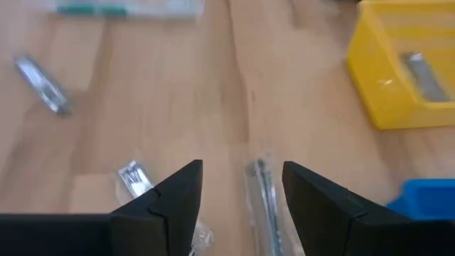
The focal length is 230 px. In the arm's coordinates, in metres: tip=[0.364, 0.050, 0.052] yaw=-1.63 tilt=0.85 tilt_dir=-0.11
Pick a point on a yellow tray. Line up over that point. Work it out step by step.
Yellow tray: at (403, 27)
Going straight down, the gripper lands at: (234, 198)
Gap right in the image ≈ 0.168 m
Gap up in the image ≈ 0.160 m
Image right, in the arm's axes = (cos(yaw), sin(yaw)) = (cos(-1.63), sin(-1.63)) = (-0.059, -0.998)
Image up, in the arm's axes = (-sin(yaw), cos(yaw)) = (0.998, -0.059)
Move = gap right × image right + gap up × image up = 0.168 × (-0.059, -0.998) + 0.160 × (0.998, -0.059) = (0.150, -0.177) m
Target = tip + move = (0.364, 0.050) + (0.150, -0.177) = (0.514, -0.127) m
Length of the move = √(0.150² + (-0.177)²) = 0.232 m
Lined up to begin with (within 0.02 m)? 0.232 ≥ 0.02, so no
